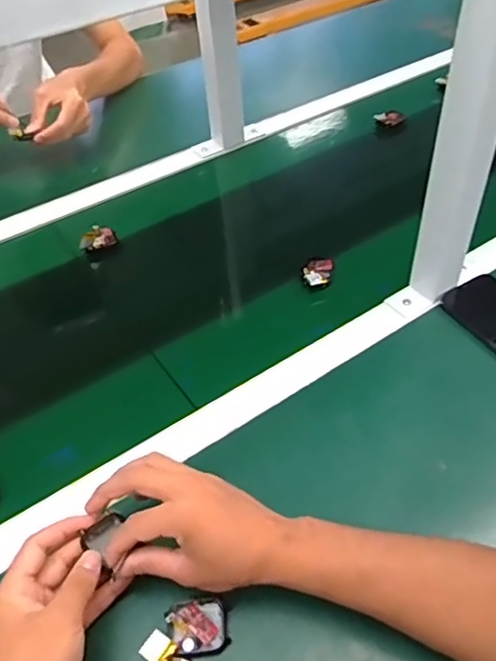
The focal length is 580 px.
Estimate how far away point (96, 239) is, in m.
0.76
